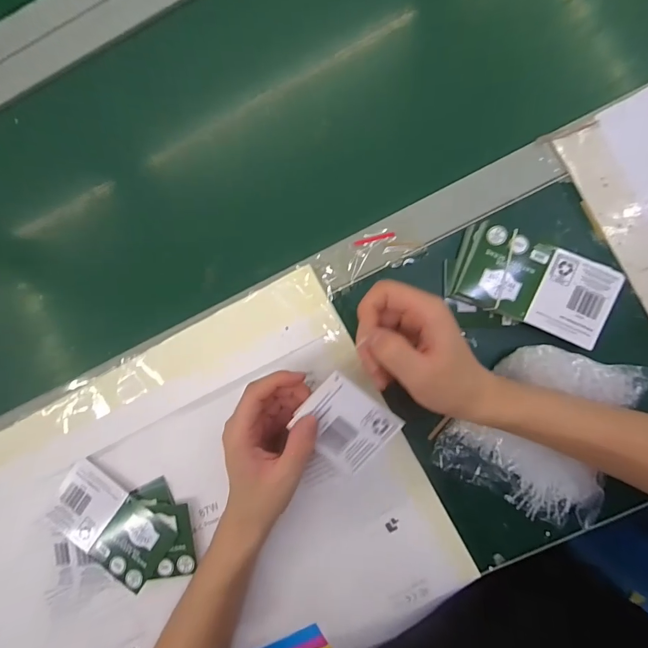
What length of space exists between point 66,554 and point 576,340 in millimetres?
521

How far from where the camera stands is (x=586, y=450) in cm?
28.9

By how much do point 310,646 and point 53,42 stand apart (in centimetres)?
69.8

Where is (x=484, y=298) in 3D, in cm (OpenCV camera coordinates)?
(14.3, -2.2, 33.7)

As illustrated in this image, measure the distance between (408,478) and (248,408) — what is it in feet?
0.555

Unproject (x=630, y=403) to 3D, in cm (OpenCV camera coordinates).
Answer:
(26.5, 6.9, 32.8)

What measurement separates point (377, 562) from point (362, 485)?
0.077 meters

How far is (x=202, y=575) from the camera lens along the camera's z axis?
0.335 m

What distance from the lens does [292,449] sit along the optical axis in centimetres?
29.6

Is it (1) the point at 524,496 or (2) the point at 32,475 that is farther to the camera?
(2) the point at 32,475

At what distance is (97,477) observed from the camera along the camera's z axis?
0.380 m

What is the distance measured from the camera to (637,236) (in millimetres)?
342

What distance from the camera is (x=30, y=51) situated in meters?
0.426

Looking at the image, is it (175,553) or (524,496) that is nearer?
(524,496)

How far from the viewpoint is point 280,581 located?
374mm

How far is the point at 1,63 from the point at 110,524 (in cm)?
51.2

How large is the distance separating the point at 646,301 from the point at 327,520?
36.0 cm

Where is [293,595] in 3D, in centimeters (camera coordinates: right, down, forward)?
(-3.0, 26.8, 37.4)

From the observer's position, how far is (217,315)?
37.9 centimetres

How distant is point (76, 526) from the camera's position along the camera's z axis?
37.4 cm
